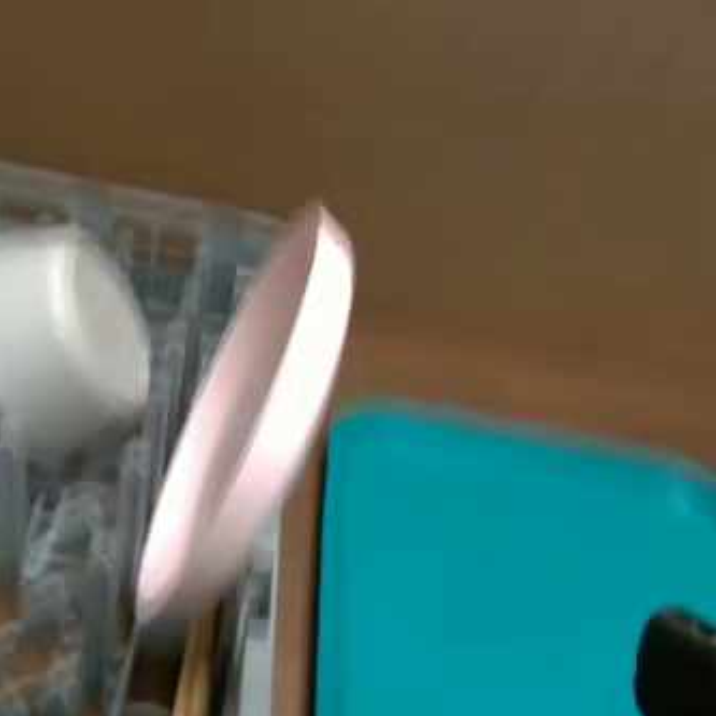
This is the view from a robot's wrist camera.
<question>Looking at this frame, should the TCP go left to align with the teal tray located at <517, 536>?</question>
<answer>No</answer>
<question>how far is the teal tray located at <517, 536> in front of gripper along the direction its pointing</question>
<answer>11 in</answer>
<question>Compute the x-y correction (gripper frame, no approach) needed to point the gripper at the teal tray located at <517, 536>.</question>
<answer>Right: 5 in, then down: 8 in</answer>
